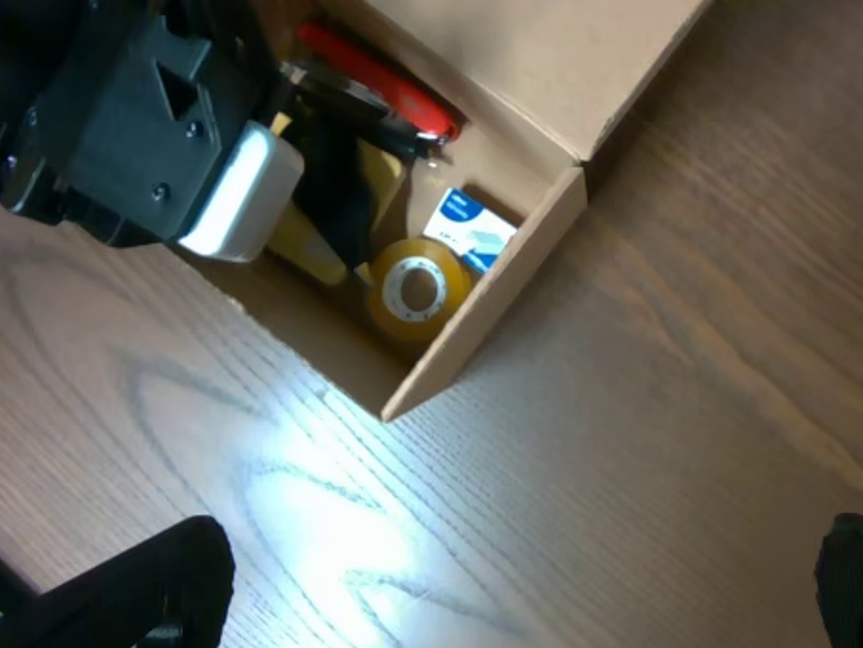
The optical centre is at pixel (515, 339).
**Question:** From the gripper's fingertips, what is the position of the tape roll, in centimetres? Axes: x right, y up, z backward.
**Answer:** (-5.3, 7.8, -24.0)

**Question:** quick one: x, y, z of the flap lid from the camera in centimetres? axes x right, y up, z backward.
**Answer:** (1.9, 10.8, -23.5)

